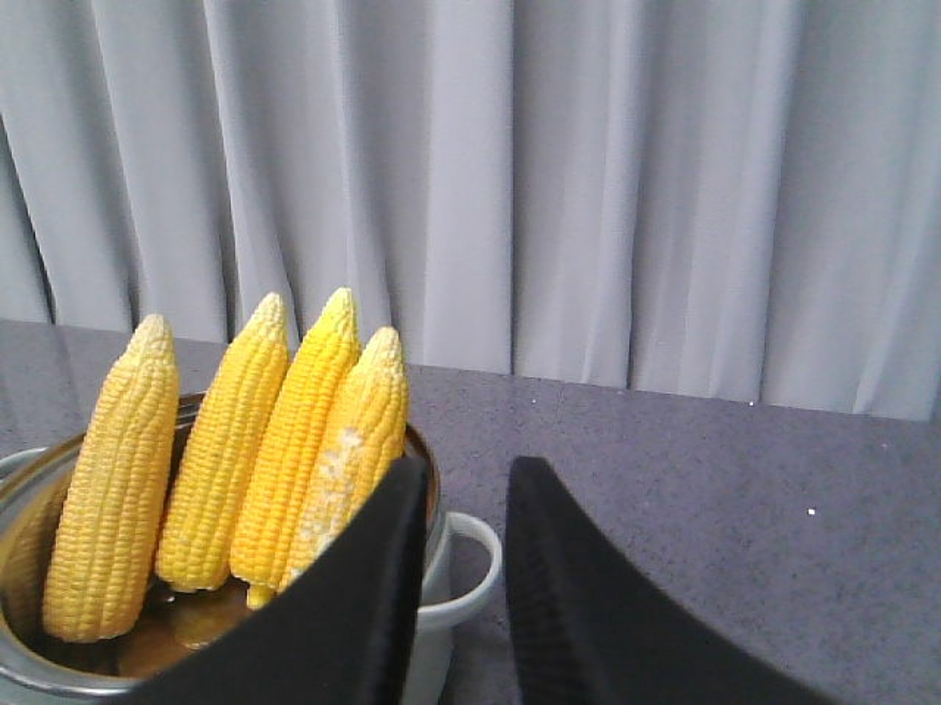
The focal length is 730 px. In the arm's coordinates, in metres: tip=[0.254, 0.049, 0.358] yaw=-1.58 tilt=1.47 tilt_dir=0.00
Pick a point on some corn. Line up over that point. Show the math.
Corn: at (109, 525)
Going straight down, the gripper lands: below the picture
Gap right in the picture ≈ -0.197 m
Gap up in the picture ≈ 0.212 m
Picture right, in the arm's axes = (cos(yaw), sin(yaw)) = (cos(-1.58), sin(-1.58)) = (-0.009, -1.000)
Picture up, in the arm's axes = (-sin(yaw), cos(yaw)) = (1.000, -0.009)
Move = gap right · picture right + gap up · picture up = -0.197 · (-0.009, -1.000) + 0.212 · (1.000, -0.009) = (0.214, 0.195) m
New position = tip + move = (0.254, 0.049) + (0.214, 0.195) = (0.468, 0.244) m
Distance to move = √(0.214² + 0.195²) = 0.290 m
Lined up already (within 0.02 m)? 0.290 ≥ 0.02, so no
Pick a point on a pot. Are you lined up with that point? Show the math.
Pot: at (34, 476)
Going straight down, the gripper lands: below the picture
Gap right in the picture ≈ -0.242 m
Gap up in the picture ≈ 0.233 m
Picture right, in the arm's axes = (cos(yaw), sin(yaw)) = (cos(-1.58), sin(-1.58)) = (-0.009, -1.000)
Picture up, in the arm's axes = (-sin(yaw), cos(yaw)) = (1.000, -0.009)
Move = gap right · picture right + gap up · picture up = -0.242 · (-0.009, -1.000) + 0.233 · (1.000, -0.009) = (0.235, 0.240) m
New position = tip + move = (0.254, 0.049) + (0.235, 0.240) = (0.489, 0.289) m
Distance to move = √(0.235² + 0.240²) = 0.336 m
Lined up (within 0.02 m)? 0.336 ≥ 0.02, so no
